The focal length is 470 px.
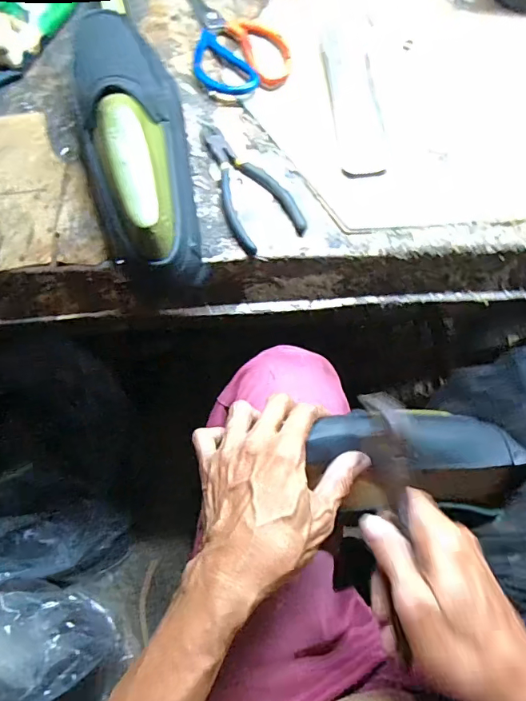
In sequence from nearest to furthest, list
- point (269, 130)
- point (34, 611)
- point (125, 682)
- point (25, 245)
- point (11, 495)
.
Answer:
point (125, 682) → point (25, 245) → point (269, 130) → point (34, 611) → point (11, 495)

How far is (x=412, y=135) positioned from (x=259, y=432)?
13.89 inches

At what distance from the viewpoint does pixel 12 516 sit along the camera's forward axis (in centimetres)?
80.1

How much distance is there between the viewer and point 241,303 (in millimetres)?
492

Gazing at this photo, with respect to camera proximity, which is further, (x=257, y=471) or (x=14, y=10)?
(x=14, y=10)

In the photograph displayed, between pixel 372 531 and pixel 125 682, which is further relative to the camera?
pixel 372 531

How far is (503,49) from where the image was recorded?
0.533 metres

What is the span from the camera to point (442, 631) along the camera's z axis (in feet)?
0.885

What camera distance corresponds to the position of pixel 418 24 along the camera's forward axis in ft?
1.757

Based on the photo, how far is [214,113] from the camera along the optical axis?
0.496 metres

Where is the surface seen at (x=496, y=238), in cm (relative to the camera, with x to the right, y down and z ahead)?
(22.9, -10.9, 45.9)

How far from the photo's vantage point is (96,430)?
2.656 feet

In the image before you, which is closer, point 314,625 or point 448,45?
point 314,625

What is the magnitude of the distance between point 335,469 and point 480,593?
0.125m

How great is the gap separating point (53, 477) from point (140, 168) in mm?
647

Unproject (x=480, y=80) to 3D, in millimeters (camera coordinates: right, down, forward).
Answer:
(239, -296, 516)

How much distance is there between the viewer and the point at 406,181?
0.480 m

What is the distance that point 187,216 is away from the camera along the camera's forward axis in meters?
0.409

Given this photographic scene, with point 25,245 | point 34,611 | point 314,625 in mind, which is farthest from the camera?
point 34,611

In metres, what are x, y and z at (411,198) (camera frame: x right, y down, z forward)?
(0.150, -0.153, 0.474)

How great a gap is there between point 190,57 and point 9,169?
231 millimetres

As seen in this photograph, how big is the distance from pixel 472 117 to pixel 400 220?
0.150 m

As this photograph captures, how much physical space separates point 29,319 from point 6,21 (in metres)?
0.298
